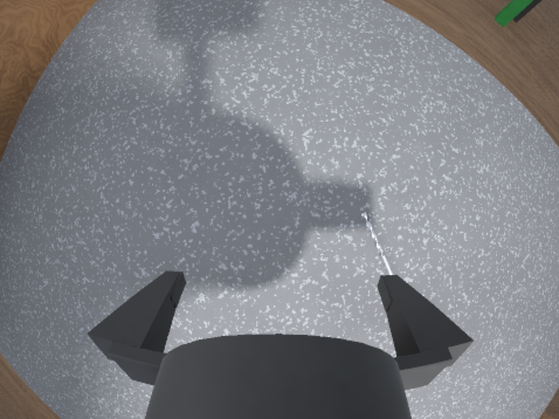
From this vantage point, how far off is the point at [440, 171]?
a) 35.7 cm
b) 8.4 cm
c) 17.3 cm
c
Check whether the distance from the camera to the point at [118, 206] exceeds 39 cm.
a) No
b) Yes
a
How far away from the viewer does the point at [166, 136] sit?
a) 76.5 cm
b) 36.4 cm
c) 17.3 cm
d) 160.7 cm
c
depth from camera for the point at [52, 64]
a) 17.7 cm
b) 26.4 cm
a
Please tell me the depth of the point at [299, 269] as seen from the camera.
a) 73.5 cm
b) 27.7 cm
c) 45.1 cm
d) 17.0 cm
d
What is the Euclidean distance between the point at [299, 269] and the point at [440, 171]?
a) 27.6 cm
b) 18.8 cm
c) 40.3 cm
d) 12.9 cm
d
